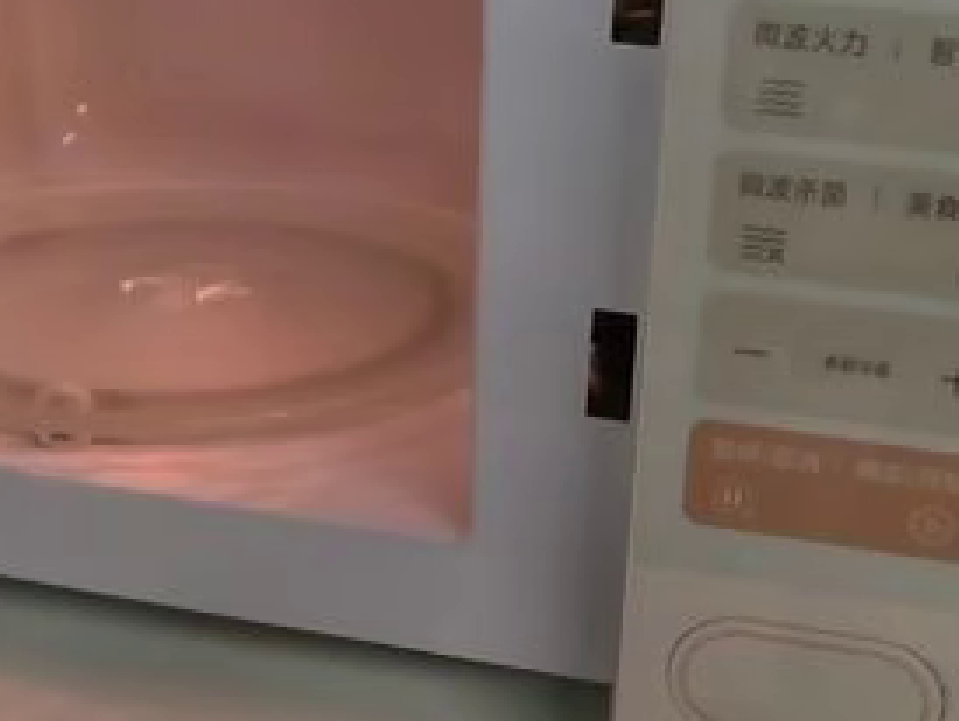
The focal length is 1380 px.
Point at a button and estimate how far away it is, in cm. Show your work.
Pixel: (838, 691)
Endpoints: (670, 662), (942, 710)
Span in pixels = sqrt((942 - 670)^2 + (710 - 662)^2) = 276 px
Actual span: about 5.8 cm
Distance from the camera = focal length * actual span / span in pixels = 1380 * 5.8 / 276 = 29.0 cm
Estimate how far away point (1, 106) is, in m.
0.565
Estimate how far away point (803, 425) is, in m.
0.267
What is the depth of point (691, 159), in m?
0.250
